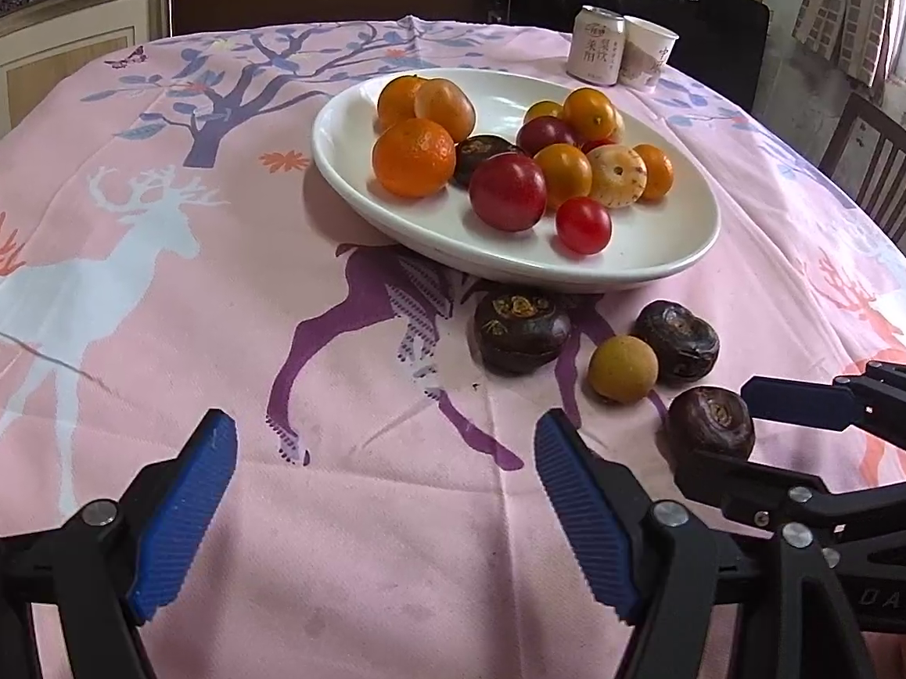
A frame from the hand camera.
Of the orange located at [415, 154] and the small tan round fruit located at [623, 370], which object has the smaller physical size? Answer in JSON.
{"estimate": "small tan round fruit"}
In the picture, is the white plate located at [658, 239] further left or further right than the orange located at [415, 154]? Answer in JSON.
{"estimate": "right"}
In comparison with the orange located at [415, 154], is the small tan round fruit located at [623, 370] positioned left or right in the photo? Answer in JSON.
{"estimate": "right"}
